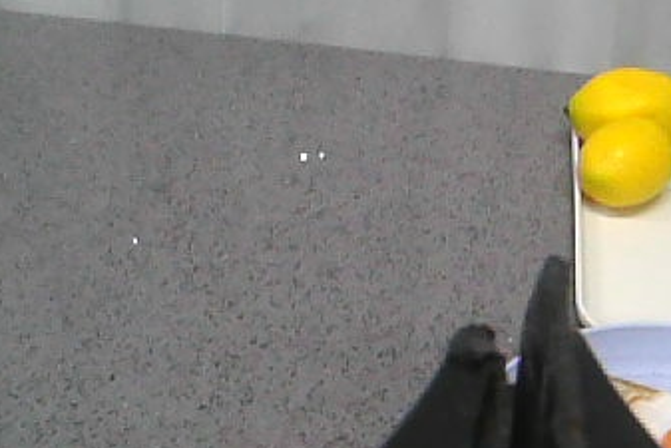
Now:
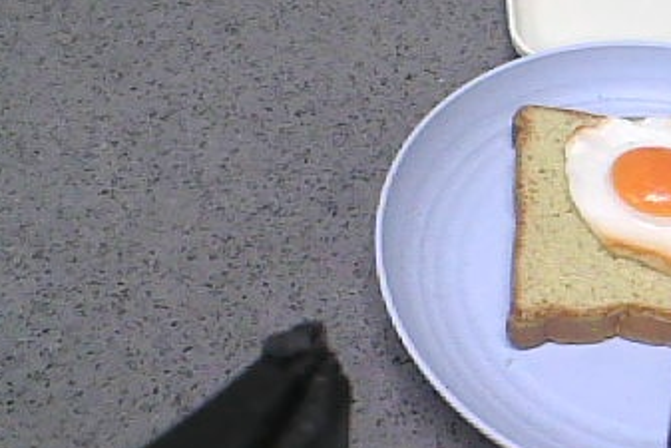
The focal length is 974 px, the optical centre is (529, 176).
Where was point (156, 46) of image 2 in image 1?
[265, 282]
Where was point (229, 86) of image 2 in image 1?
[323, 324]
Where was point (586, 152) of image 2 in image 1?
hidden
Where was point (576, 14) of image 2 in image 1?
[637, 295]
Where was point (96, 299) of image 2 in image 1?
out of view
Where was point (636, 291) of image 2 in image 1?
out of view
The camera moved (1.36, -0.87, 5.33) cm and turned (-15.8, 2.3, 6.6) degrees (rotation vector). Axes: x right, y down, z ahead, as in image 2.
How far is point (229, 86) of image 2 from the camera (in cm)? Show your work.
Same point in image 1: (323, 324)
Lens distortion: small
Without the rotation = (323, 324) rotated by (15.8, -2.3, -6.6) degrees = (286, 79)
Shift in x = 286 − 229 = 57 px
Pixels from centre = 286 − 529 = -243 px
Depth = (focal length × move right − pixels from centre × move ahead) ÷ shift = (974 × 1.36 − (-243) × 5.33) ÷ 57 = (1324.64 − (-1295.19)) ÷ 57 = 2619.83 ÷ 57 = 46.0 cm
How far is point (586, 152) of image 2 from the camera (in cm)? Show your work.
Same point in image 1: hidden, so can't triangulate
Estimated depth ≈ 40.4 cm
